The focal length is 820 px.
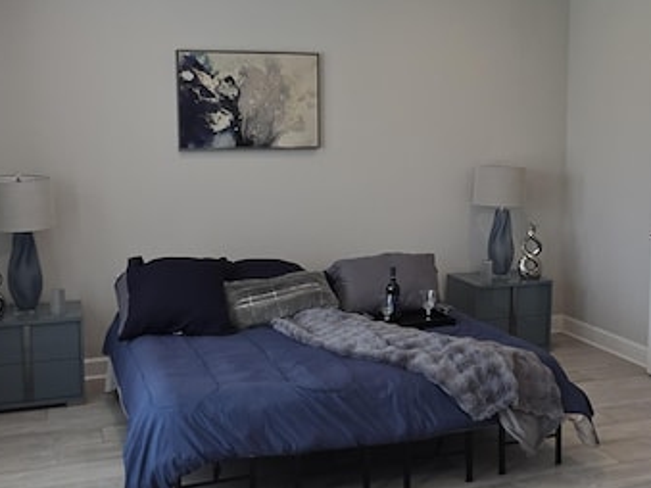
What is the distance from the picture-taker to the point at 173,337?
4.27 m

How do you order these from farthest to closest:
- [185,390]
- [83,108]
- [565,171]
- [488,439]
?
[565,171] → [83,108] → [488,439] → [185,390]

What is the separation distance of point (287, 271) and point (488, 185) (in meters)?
1.51

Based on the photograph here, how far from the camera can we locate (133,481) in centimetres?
323

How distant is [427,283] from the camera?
4982 millimetres

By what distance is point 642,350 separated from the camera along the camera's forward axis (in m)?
5.28

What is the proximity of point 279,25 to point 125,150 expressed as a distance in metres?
1.23

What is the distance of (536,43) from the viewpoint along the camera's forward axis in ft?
18.8

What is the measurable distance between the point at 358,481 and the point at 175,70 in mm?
2713

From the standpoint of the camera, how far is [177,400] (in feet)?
10.8

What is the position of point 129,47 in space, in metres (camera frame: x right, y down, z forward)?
(-1.16, -1.17, 4.94)

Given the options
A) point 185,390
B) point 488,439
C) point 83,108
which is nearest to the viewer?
point 185,390

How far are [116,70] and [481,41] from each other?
2430mm

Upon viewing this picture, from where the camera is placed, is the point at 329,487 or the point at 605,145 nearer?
the point at 329,487

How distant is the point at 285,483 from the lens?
3642mm

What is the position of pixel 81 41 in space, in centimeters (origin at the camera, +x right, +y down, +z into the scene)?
(-142, -119, 488)

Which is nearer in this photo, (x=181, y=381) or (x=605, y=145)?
(x=181, y=381)

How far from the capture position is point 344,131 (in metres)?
5.38

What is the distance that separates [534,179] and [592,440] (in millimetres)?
2591

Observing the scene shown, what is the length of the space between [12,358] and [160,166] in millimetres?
1379

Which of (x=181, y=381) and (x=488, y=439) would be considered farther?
(x=488, y=439)

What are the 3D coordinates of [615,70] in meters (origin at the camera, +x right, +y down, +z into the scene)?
(1.94, -1.16, 5.38)

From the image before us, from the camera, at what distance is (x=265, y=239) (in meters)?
5.29
